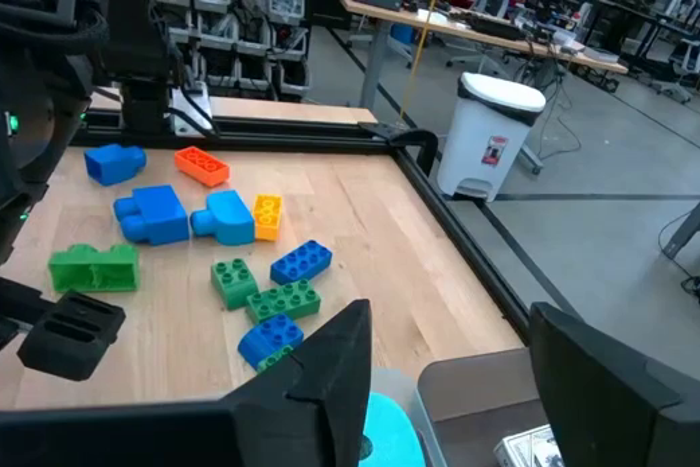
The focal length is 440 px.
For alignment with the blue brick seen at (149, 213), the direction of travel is left.
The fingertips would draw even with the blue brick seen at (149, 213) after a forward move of 33 cm.
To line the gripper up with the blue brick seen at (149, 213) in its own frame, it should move 28 cm left and 7 cm down.
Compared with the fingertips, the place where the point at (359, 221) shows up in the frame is higher.
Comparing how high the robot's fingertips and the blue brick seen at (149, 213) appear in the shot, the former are lower.
